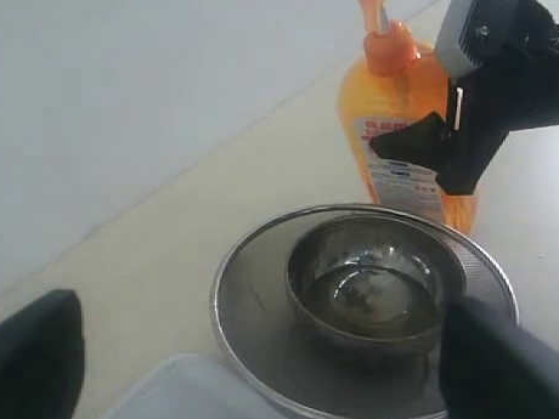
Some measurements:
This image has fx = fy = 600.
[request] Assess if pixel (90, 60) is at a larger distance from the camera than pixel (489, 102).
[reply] Yes
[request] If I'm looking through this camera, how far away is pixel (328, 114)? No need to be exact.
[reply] 82 centimetres
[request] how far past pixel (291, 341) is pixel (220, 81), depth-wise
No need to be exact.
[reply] 26 centimetres
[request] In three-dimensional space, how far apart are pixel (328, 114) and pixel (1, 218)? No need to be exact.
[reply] 45 centimetres
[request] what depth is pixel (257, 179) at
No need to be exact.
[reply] 70 centimetres
